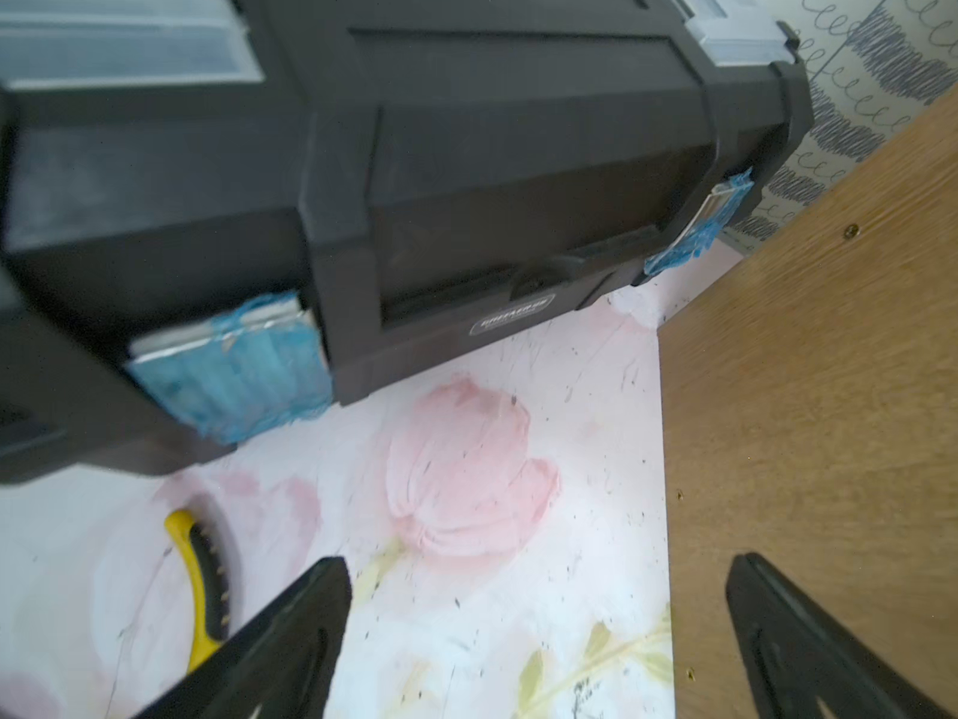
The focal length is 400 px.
**Question:** In gripper-forward terms, how far away is the black toolbox at (469,186) from the tips, in cm? Round it.
**Answer:** Approx. 8 cm.

**Question:** Lateral shift needed to align the end effector with the black toolbox at (469,186), in cm? Round it.
**Answer:** Left by 2 cm.

**Question:** What's the image-vertical offset of the black toolbox at (469,186) from the gripper's line in the wrist camera, in cm? Round it.
**Answer:** Up by 7 cm.

